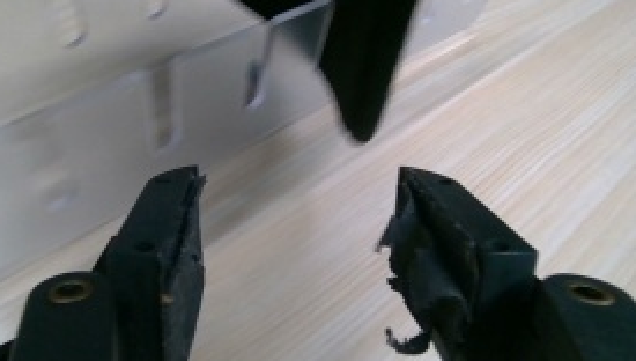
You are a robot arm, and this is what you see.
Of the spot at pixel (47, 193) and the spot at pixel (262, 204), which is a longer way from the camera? spot at pixel (262, 204)
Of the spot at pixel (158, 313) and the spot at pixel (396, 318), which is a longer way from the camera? spot at pixel (396, 318)
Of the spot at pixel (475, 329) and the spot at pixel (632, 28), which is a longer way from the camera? spot at pixel (632, 28)
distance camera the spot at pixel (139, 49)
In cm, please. 21.3
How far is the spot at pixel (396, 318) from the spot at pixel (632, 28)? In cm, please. 29.6
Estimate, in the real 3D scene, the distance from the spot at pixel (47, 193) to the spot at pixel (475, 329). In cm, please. 12.1
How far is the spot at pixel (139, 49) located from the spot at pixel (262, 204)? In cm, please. 8.8
